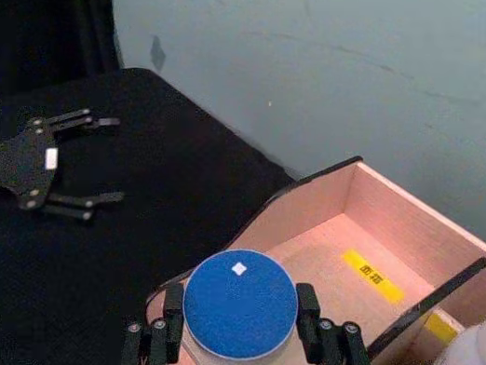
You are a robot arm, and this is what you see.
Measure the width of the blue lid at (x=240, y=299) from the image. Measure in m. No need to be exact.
I'd estimate 0.05 m.
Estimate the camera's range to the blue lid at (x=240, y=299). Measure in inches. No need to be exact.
It's about 6 in away.
